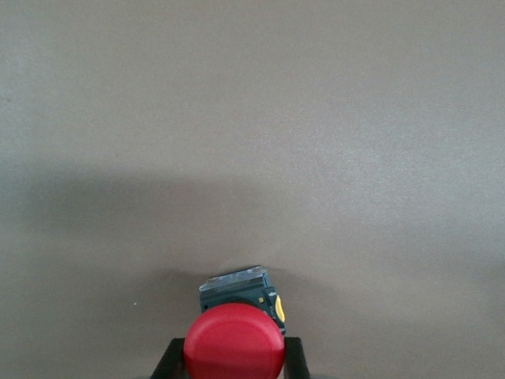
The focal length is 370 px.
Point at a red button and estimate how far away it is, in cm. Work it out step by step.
Position in the image: (234, 344)
Opposite edges: (184, 352), (283, 352)
Apparent size = 283 - 184 = 99 px
True size ~ 3.8 cm
Distance = focal length * true size / apparent size = 370 * 3.8 / 99 = 14.2 cm
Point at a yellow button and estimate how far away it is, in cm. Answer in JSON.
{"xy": [278, 305], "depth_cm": 18.2}
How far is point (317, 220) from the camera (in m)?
0.213
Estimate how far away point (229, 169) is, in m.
0.207
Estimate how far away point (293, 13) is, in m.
0.199
